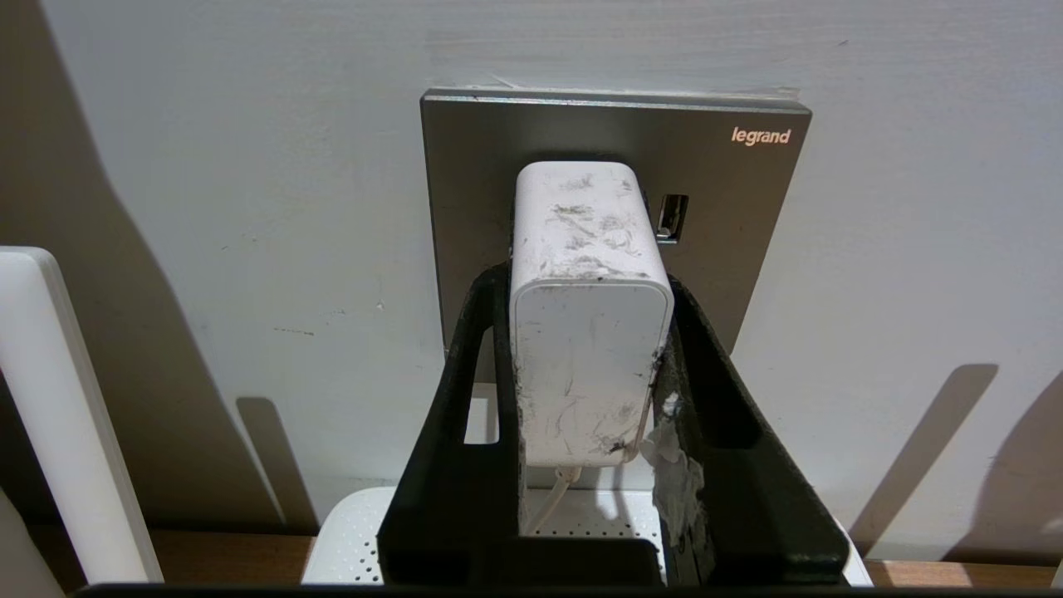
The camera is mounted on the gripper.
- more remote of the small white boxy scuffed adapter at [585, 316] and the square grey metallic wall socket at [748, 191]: the square grey metallic wall socket
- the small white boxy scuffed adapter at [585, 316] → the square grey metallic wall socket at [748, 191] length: 6.0 centimeters
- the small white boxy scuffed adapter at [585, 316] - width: 3.1 centimeters
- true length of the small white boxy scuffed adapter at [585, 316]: 7.1 centimeters
